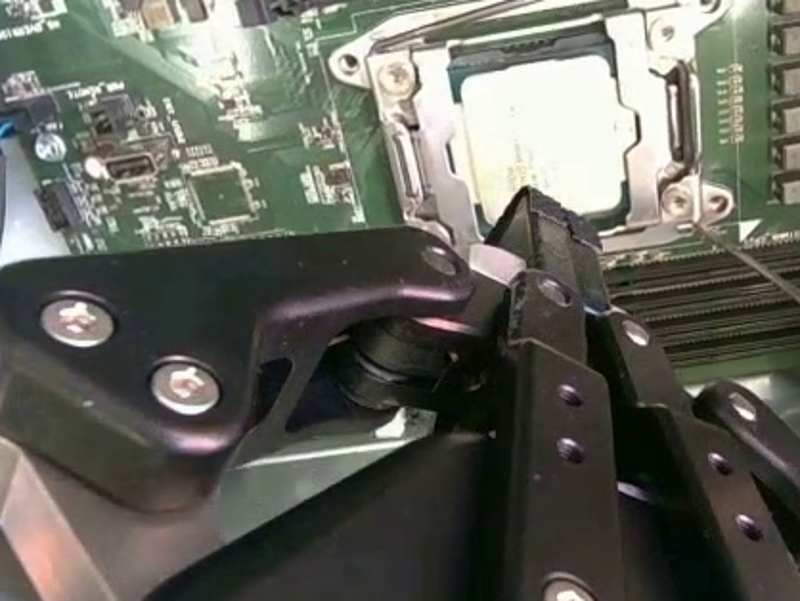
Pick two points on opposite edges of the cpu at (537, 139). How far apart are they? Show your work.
Physical size ≈ 4.5 cm
Endpoints: (467, 146), (635, 130)
Size in the image = √((635 - 467)² + (146 - 130)²) = 169 px
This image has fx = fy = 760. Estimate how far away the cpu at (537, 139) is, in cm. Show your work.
Distance from the camera = focal length × physical size / size in the image = 760 × 4.5 / 169 = 20.2 cm
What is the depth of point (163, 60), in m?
0.20
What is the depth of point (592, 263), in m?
0.15
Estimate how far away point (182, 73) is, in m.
0.20
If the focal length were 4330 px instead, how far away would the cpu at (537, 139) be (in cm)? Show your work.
Distance from the camera = focal length × physical size / size in the image = 4330 × 4.5 / 169 = 115.3 cm
